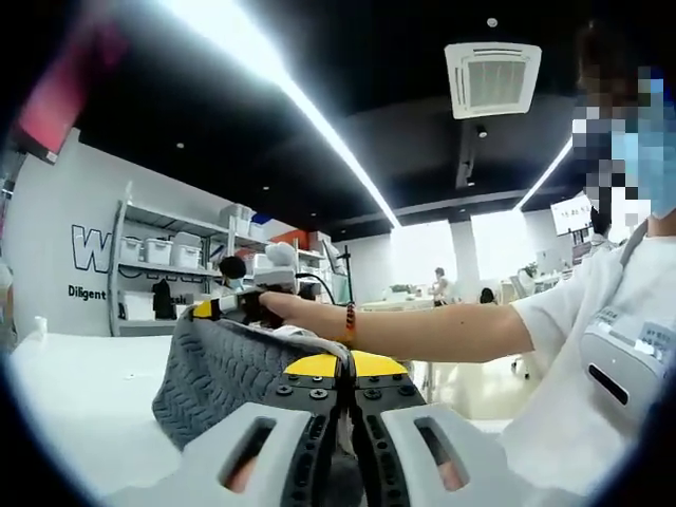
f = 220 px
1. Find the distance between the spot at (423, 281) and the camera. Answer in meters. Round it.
5.18 meters
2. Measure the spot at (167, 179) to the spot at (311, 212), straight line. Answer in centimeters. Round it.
290 centimeters
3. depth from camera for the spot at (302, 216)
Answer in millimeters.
4651 millimeters
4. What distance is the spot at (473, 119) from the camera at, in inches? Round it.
82 inches
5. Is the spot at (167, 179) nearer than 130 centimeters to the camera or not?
nope
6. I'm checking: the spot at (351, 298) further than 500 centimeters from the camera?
nope
